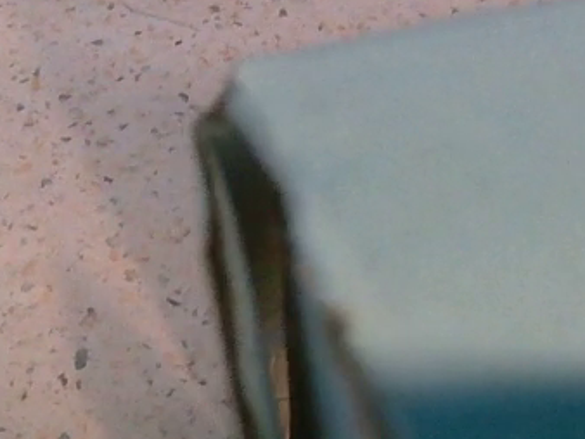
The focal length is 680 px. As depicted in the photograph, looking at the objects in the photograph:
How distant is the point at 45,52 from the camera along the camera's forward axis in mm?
216

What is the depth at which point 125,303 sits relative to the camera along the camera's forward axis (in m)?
0.171

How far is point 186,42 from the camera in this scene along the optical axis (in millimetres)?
220

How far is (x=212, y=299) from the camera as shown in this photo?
17.3cm

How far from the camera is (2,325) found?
167mm

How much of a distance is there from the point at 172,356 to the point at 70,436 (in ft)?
0.099

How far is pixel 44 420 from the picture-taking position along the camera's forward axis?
15.4cm

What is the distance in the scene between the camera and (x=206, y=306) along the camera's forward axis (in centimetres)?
17.2

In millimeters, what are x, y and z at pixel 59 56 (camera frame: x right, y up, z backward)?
(-73, 51, -216)

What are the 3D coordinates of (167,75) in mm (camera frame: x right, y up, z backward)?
(-39, 44, -213)

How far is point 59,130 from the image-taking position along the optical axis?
0.200 metres

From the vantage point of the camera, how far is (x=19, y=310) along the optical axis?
0.169 m

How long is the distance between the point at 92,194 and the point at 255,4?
0.088 m

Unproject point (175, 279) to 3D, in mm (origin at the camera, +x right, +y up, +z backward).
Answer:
(-31, -16, -176)
